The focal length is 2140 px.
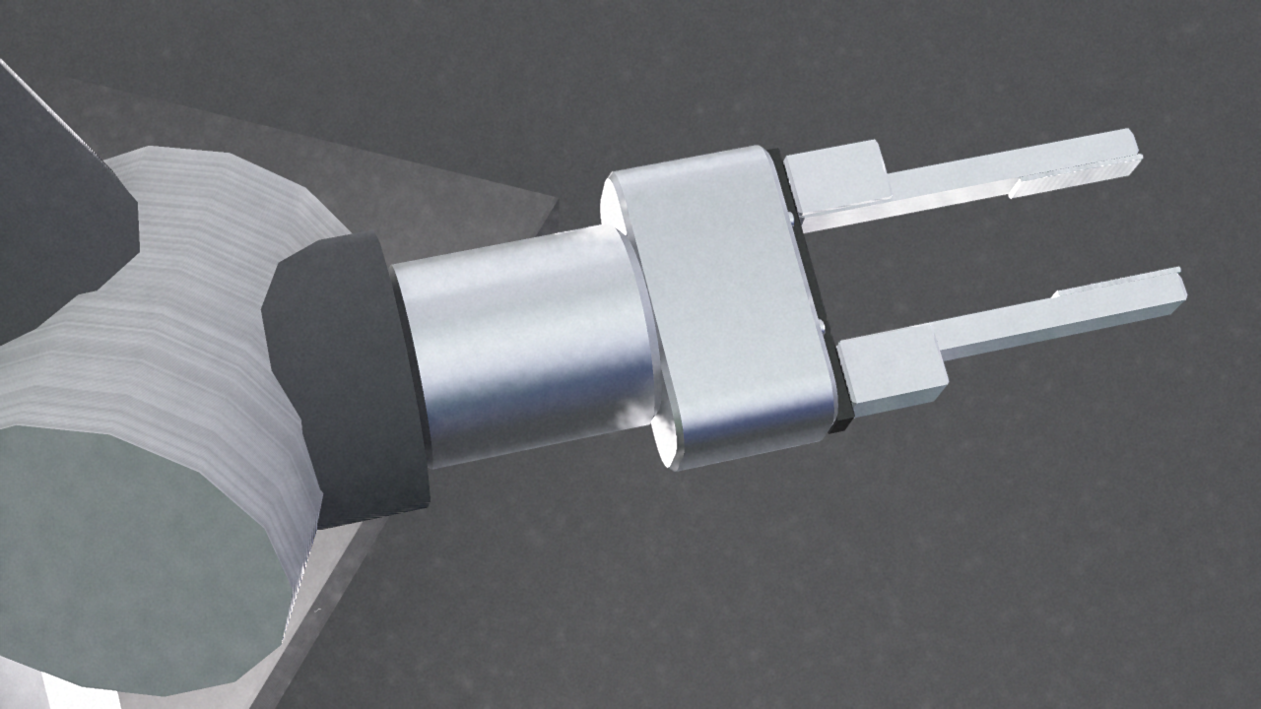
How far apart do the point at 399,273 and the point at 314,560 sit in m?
0.468

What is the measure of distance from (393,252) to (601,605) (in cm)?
105.6

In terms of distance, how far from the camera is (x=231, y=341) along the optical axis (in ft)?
1.846

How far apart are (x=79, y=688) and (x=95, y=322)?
42.7 cm

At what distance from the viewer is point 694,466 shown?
0.621 m

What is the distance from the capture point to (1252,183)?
2.767 metres

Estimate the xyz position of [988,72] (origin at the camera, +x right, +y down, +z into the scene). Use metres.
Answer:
(0.491, -0.387, 2.932)

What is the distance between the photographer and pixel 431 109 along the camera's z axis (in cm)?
283.4

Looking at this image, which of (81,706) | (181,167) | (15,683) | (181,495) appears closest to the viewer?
(181,495)

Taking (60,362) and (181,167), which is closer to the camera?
(60,362)

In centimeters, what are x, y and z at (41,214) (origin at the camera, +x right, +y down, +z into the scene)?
(-15.6, -3.7, 56.5)

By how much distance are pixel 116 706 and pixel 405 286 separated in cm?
41.5

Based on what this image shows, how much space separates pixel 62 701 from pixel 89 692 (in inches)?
0.46

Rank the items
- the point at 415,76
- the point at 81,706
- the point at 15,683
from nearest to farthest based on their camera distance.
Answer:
the point at 15,683 < the point at 81,706 < the point at 415,76

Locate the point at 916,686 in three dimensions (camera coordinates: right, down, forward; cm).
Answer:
(28.8, 33.5, 215.0)

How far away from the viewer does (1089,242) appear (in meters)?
2.670

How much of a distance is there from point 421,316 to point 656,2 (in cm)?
249.6

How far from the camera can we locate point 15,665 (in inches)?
34.23

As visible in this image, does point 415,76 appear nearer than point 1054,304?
No

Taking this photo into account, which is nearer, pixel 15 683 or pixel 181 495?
pixel 181 495

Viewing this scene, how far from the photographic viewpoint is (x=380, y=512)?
60.1cm

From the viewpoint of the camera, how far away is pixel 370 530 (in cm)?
108.1

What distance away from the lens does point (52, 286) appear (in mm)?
561
